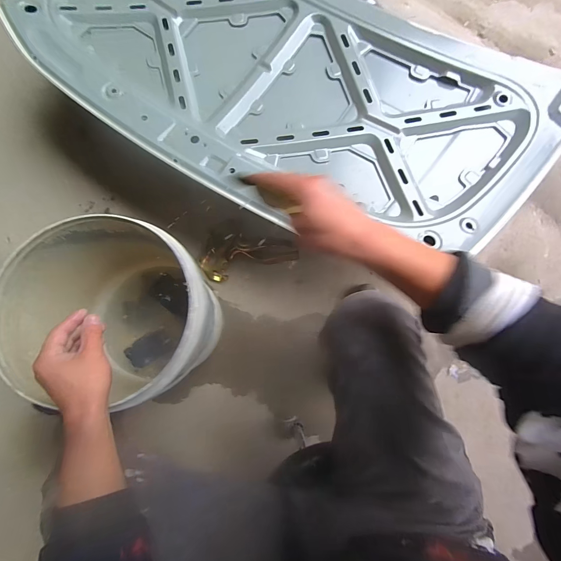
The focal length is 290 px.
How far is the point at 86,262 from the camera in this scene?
621 mm

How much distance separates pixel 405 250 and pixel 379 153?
46.4 centimetres

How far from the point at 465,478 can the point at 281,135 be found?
69.1 centimetres

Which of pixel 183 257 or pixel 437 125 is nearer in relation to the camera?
pixel 183 257

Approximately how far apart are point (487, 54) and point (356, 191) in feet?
1.534

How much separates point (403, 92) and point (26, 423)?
139.0cm

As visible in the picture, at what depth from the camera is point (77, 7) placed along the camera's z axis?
73.4 cm

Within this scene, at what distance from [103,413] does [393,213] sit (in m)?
0.596

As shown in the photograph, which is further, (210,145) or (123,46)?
(123,46)

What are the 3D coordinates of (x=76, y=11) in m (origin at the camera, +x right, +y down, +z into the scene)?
(-0.498, -0.656, 0.729)

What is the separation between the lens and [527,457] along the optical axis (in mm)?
214

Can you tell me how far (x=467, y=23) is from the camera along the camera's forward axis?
3.299 ft

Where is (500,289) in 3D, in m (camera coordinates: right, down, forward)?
(0.186, 0.008, 0.245)

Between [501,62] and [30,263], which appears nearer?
[30,263]

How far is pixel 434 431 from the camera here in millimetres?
359

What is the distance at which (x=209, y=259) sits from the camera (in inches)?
32.71

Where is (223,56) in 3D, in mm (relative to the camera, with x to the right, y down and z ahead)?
(-139, -546, 724)

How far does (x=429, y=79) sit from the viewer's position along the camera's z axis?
70.2 cm

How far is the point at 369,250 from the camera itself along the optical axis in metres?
0.278

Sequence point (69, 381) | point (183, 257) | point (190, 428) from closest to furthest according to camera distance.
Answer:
point (69, 381) < point (183, 257) < point (190, 428)

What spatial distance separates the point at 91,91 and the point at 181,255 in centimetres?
47.5

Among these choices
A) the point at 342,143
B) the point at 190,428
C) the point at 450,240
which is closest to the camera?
the point at 450,240

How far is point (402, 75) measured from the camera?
71.3 cm
